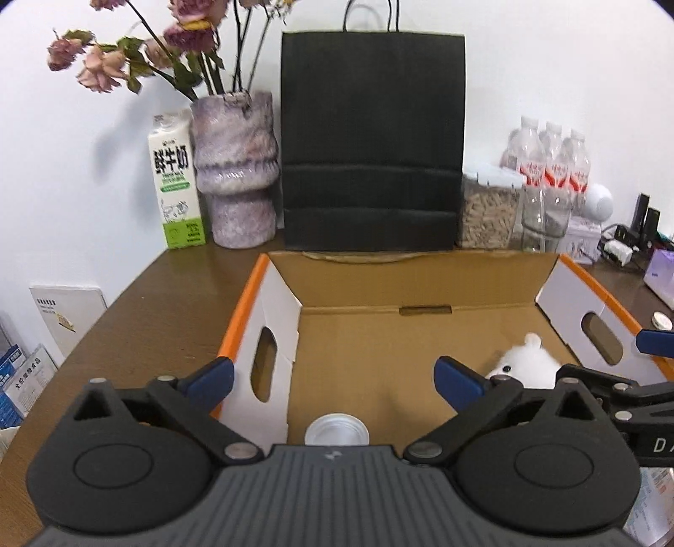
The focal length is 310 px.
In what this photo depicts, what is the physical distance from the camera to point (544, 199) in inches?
16.71

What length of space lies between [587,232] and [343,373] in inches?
18.62

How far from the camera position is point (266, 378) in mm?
206

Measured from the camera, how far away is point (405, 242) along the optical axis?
0.452 metres

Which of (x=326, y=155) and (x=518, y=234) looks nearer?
(x=326, y=155)

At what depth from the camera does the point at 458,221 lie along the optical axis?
0.457m

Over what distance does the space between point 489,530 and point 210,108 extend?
0.469m

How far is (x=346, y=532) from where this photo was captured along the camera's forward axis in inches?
1.50

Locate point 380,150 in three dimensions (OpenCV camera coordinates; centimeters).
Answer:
(6.2, -17.8, 39.7)

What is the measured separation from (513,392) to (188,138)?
50.6cm

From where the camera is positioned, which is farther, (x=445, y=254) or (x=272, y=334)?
(x=445, y=254)

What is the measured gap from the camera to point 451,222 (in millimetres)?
432

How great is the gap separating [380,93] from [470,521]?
17.09 inches

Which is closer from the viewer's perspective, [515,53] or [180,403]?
[180,403]

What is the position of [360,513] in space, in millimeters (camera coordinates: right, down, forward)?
(4, 39, 42)

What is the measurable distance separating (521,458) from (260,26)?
0.600m

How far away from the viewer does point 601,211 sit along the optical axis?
0.442 m

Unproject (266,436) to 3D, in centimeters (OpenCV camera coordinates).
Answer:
(-4.2, 9.6, 17.5)

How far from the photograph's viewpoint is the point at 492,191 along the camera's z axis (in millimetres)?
412

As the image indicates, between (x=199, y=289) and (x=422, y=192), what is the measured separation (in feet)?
1.079

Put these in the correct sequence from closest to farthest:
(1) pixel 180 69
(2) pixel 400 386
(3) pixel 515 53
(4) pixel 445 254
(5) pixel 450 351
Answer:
(2) pixel 400 386 < (5) pixel 450 351 < (4) pixel 445 254 < (1) pixel 180 69 < (3) pixel 515 53

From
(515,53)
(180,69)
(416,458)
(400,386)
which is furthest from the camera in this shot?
(515,53)

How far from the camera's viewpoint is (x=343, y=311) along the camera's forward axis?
0.325 meters
